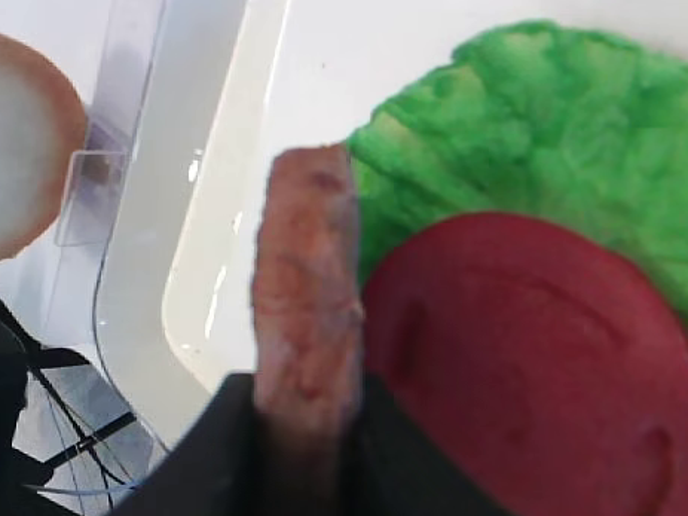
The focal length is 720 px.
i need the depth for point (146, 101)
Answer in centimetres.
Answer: I'd say 24.2 cm.
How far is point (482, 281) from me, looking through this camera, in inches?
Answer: Roughly 6.1 in from the viewpoint.
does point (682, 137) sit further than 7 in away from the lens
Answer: no
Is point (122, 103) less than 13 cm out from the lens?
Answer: no
